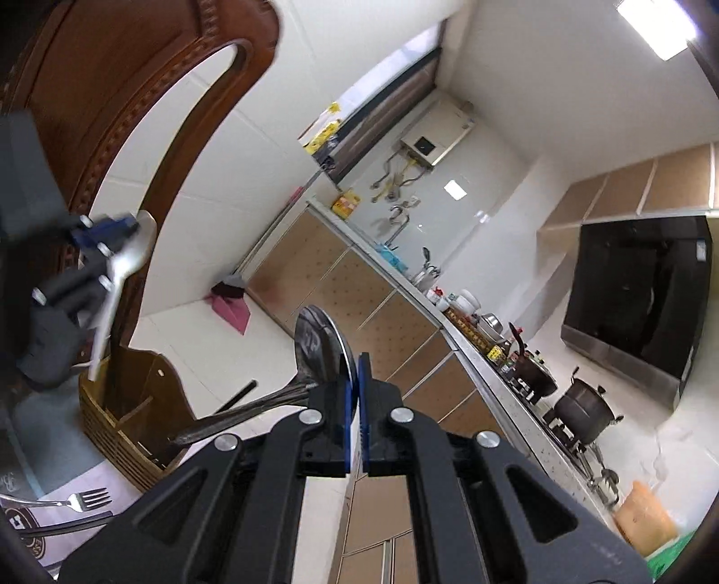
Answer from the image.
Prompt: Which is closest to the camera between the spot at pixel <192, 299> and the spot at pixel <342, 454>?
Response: The spot at pixel <342, 454>.

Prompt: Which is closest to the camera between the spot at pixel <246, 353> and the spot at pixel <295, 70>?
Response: The spot at pixel <295, 70>.

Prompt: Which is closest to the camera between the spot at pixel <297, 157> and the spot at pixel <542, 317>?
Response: The spot at pixel <297, 157>.

